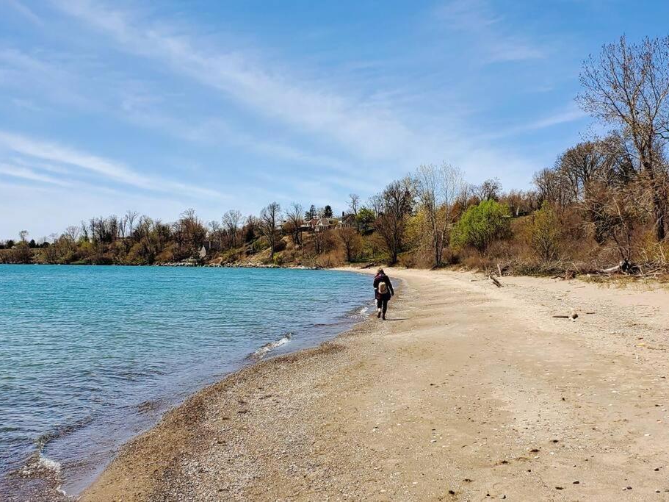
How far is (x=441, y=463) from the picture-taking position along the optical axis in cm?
557

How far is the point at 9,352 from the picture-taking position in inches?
634

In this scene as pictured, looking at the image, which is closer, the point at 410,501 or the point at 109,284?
the point at 410,501

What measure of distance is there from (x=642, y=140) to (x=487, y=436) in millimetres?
25690

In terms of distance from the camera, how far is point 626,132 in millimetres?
26326

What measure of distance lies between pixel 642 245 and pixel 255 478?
95.0 feet

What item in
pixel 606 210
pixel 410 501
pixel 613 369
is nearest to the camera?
pixel 410 501

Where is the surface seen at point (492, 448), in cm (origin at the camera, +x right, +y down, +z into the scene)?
(202, 253, 585)

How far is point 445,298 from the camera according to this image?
27538 mm

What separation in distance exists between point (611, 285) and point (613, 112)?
1123 cm

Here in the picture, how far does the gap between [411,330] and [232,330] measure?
8.22 metres

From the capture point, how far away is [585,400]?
7.25m

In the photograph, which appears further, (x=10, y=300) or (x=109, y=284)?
(x=109, y=284)

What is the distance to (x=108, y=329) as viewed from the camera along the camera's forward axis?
69.9ft

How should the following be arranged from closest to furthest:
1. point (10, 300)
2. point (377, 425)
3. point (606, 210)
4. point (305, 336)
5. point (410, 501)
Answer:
point (410, 501), point (377, 425), point (305, 336), point (606, 210), point (10, 300)

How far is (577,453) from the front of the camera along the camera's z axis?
18.0ft

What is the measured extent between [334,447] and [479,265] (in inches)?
1904

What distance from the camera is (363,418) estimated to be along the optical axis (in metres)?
7.54

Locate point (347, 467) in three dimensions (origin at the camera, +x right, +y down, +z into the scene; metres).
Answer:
(0.17, 2.74, 5.76)

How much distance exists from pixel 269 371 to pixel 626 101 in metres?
27.3

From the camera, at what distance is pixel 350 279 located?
204 ft

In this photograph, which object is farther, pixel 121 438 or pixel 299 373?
pixel 299 373

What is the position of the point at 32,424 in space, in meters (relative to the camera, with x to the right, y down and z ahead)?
(-5.97, 3.43, 8.86)
